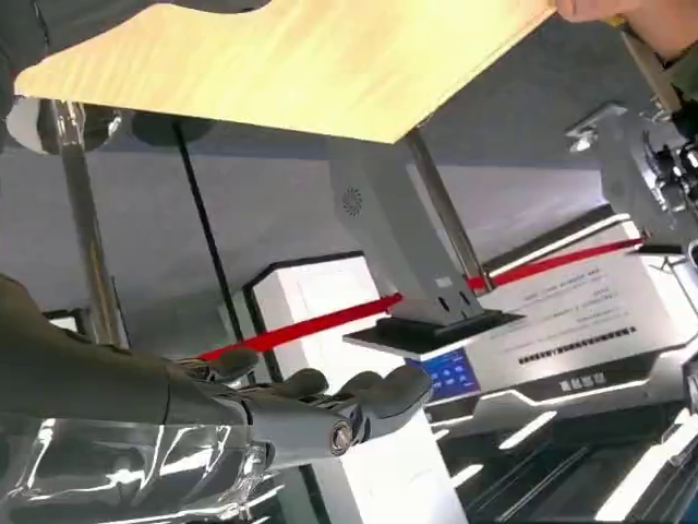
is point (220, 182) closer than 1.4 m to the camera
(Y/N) N
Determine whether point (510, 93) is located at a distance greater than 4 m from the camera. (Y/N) N
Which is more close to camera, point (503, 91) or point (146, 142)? point (146, 142)
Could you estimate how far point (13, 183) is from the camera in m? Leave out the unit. 1.61
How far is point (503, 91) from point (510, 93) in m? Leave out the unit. 0.07
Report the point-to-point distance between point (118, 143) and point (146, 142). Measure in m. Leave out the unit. 0.10
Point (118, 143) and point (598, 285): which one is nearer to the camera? point (118, 143)
